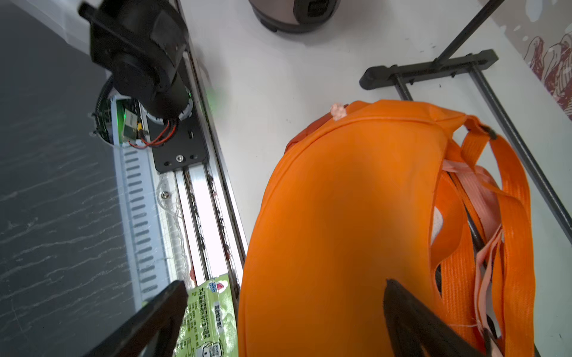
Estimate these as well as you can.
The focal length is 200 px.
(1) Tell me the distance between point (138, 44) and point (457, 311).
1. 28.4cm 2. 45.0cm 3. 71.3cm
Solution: 2
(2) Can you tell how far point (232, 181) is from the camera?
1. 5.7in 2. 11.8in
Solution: 2
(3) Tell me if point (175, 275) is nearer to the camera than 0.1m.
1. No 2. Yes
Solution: 1
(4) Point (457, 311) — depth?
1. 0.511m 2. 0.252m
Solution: 2
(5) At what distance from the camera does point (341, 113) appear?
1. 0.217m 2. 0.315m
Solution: 1
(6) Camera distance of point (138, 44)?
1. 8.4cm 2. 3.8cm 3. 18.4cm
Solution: 3
